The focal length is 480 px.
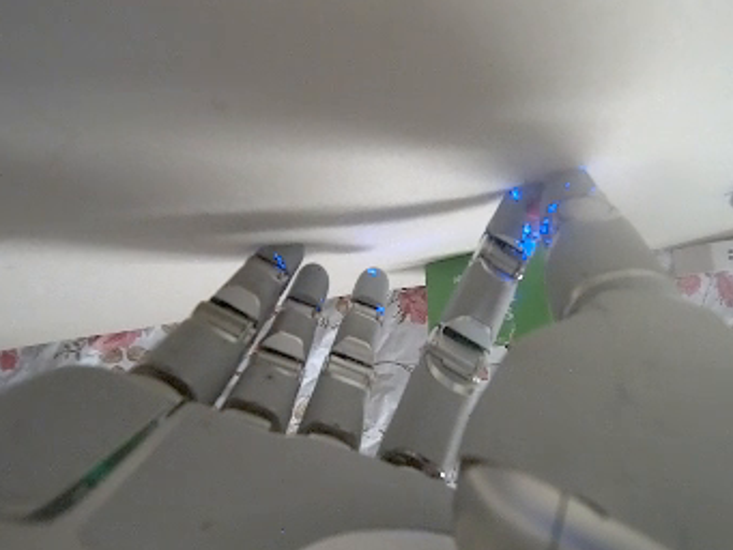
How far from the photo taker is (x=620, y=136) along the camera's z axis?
138mm

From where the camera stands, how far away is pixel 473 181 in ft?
0.512

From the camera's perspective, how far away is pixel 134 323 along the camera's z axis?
374 mm

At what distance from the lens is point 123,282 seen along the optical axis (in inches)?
8.85

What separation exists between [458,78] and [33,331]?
0.341 meters

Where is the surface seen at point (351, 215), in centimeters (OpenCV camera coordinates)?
(-0.5, -1.8, 17.1)

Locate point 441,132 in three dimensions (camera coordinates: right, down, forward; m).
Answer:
(0.018, -0.031, 0.116)

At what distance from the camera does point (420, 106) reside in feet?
0.334

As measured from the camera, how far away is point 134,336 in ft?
1.864

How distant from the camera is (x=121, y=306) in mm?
285

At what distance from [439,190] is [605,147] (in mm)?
51

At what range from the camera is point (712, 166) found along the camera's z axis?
7.22 inches

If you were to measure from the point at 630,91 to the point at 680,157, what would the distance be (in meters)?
0.075

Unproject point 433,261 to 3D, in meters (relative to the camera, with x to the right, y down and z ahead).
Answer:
(0.042, -0.007, 0.295)

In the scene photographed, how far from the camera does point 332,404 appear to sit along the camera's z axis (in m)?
0.140
